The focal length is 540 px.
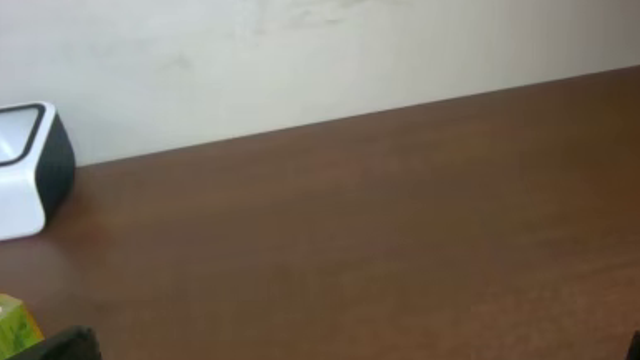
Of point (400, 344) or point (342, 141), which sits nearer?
point (400, 344)

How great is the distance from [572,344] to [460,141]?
272mm

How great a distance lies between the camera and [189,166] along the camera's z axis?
1.935 ft

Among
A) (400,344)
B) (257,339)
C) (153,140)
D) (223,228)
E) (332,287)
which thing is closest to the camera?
(400,344)

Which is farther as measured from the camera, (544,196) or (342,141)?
(342,141)

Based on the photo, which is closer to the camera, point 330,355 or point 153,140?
point 330,355

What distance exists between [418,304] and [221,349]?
0.129 meters

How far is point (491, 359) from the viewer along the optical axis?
0.305 meters

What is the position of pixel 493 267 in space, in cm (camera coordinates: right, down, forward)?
(12.2, 6.1, 37.1)

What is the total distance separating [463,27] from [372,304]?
37.3 cm

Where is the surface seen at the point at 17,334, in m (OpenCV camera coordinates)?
(-0.189, 0.097, 0.355)

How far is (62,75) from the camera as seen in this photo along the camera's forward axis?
583mm

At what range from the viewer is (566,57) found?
2.060 ft

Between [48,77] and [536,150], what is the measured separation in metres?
0.506

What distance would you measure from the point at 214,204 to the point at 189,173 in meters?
0.080

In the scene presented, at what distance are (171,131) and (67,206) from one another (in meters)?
0.136

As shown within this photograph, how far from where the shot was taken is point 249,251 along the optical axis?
17.21 inches

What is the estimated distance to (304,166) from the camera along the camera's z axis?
549 mm

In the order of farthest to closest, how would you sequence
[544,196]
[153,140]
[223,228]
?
[153,140], [223,228], [544,196]

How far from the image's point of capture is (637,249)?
361 mm

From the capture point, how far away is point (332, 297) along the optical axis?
0.374 meters

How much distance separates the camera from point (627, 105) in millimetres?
558

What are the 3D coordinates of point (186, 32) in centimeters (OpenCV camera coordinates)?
(-14.0, -15.6, 57.3)
